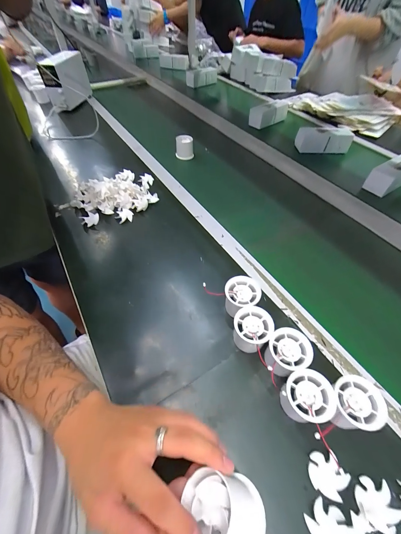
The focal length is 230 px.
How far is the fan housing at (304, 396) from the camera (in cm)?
30.7
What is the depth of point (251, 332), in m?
0.340
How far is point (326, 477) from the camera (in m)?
0.270
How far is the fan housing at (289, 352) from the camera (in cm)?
34.3
